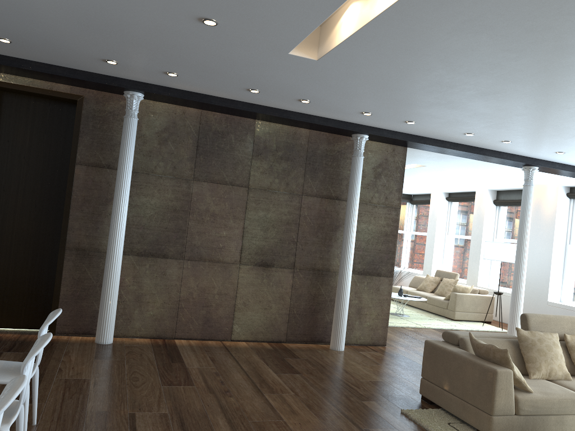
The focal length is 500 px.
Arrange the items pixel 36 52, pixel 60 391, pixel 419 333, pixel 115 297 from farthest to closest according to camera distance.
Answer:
pixel 419 333 > pixel 115 297 > pixel 36 52 > pixel 60 391

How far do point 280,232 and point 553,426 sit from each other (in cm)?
371

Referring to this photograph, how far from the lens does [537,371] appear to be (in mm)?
4656

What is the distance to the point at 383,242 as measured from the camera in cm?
714

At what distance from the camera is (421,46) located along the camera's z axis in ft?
12.2

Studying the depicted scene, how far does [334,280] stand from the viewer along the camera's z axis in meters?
6.90

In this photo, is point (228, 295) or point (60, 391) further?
point (228, 295)

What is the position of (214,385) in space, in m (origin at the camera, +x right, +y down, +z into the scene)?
(-0.68, 1.59, 4.64)

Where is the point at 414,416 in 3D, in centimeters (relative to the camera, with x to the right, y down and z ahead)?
(111, 176, 436)

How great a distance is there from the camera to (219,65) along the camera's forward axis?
185 inches

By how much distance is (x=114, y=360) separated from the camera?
5.09 metres

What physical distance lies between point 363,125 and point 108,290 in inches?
148

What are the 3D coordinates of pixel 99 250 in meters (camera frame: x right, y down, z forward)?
(-2.23, 0.42, 5.91)

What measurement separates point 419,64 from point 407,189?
404 inches

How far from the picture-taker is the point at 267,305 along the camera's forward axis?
6591 mm

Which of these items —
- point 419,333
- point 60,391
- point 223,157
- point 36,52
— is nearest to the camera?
point 60,391

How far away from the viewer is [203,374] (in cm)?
494

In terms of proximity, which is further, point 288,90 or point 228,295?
point 228,295

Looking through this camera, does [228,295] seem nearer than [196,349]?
No

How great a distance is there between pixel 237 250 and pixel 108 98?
2.43 metres

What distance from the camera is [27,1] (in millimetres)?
3704

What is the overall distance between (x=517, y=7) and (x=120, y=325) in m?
5.21

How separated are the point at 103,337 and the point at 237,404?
220 cm
